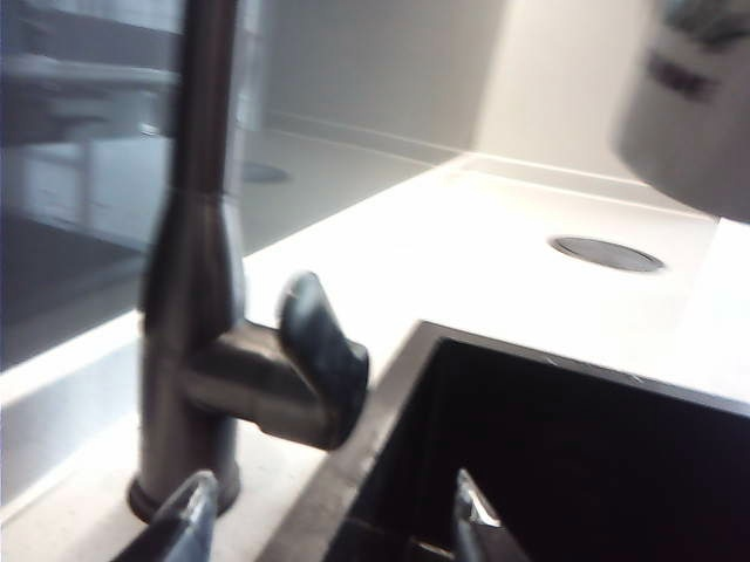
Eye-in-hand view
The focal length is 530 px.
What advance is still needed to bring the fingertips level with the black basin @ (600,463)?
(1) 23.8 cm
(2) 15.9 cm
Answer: (1)
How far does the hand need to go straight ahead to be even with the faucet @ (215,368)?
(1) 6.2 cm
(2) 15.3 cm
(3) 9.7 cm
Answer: (3)
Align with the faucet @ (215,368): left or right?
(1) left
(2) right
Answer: (1)
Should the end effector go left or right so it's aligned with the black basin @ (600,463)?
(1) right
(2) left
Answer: (1)
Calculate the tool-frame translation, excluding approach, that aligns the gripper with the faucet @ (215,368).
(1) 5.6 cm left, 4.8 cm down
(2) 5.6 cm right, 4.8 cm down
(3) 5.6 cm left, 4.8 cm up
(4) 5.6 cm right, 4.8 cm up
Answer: (1)
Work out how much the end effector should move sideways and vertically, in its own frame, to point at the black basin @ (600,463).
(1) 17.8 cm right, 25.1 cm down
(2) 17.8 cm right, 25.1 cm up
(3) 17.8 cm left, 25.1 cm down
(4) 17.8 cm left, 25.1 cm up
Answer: (1)
